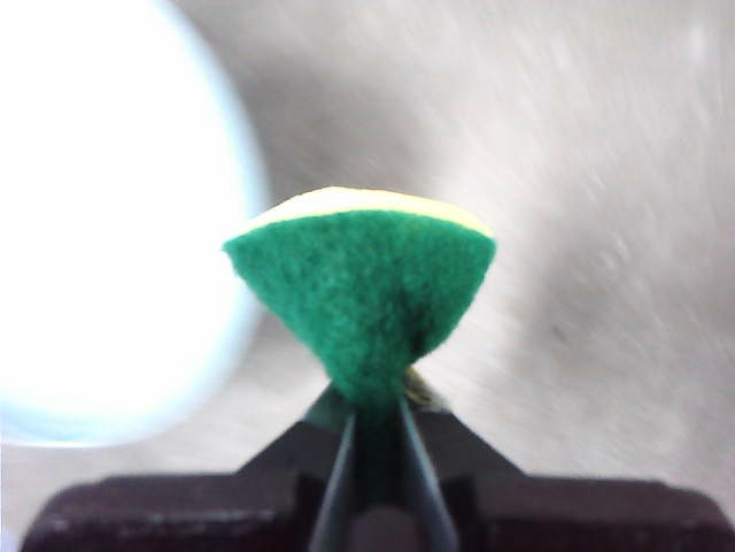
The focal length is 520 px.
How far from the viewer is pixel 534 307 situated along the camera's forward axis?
10.66 inches

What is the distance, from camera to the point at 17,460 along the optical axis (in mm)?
303

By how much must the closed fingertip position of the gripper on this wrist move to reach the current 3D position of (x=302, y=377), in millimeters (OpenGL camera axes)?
(-41, -27, -160)

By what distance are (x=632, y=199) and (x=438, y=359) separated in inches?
5.23

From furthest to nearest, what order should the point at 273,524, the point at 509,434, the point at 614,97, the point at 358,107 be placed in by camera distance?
the point at 358,107
the point at 614,97
the point at 509,434
the point at 273,524

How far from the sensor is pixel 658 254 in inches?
10.44

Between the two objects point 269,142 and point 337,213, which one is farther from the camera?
point 269,142

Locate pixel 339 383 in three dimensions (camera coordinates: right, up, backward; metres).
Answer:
(-0.007, -0.022, -0.104)

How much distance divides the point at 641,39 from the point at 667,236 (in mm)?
117

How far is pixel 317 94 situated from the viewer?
0.325 m

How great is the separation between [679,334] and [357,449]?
0.704 feet

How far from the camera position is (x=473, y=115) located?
0.305 metres

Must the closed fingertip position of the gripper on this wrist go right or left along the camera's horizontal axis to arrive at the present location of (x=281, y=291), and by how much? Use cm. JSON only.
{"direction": "left", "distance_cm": 2.0}

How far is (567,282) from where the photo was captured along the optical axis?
27.1 centimetres

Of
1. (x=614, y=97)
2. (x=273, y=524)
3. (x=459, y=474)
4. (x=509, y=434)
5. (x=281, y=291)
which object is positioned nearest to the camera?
(x=273, y=524)

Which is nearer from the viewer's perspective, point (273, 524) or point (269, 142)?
point (273, 524)

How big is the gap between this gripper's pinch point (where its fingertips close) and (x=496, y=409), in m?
0.156

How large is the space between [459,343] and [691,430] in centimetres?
11.4

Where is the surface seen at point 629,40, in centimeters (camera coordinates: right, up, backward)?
(14.4, 13.3, -29.6)

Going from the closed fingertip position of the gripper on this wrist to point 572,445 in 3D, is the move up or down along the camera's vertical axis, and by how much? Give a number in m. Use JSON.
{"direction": "down", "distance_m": 0.053}

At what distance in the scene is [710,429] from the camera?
24.2cm

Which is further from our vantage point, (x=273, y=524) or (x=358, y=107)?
(x=358, y=107)

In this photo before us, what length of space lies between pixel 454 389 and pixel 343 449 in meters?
0.190

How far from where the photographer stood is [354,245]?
0.098m

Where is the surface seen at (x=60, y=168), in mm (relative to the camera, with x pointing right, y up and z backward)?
(-161, 54, -265)

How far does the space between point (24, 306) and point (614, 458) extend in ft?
1.004

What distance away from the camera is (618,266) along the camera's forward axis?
0.878 feet
